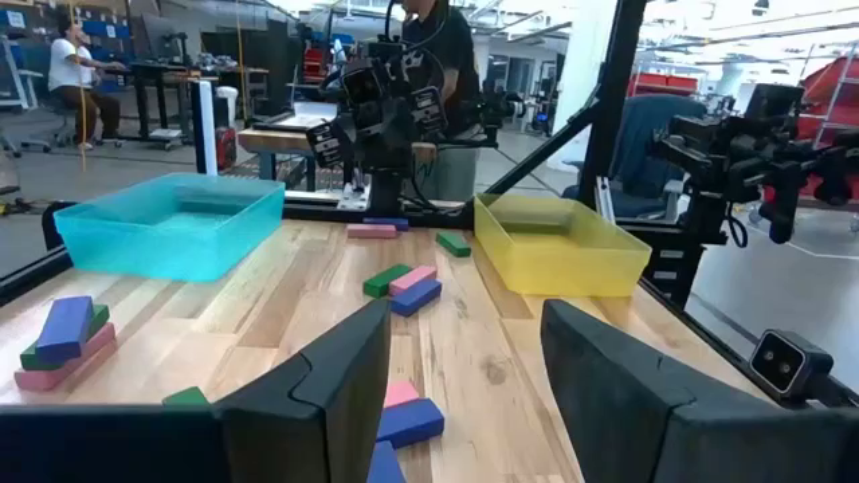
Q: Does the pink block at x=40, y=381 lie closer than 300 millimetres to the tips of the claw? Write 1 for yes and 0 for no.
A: 0
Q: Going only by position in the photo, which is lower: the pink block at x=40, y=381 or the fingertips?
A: the pink block at x=40, y=381
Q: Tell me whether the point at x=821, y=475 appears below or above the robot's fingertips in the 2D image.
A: below
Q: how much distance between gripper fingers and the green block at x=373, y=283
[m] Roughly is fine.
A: 0.41
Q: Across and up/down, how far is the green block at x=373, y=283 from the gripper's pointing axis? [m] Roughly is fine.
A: left: 0.08, then down: 0.16
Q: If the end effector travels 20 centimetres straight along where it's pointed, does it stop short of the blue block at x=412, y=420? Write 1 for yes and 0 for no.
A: 0
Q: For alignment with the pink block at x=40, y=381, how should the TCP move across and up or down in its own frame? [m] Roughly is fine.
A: left: 0.30, then down: 0.15
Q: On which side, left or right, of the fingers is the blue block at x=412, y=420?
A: left
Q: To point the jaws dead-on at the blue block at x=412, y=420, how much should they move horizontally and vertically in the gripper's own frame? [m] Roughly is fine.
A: left: 0.02, then down: 0.17
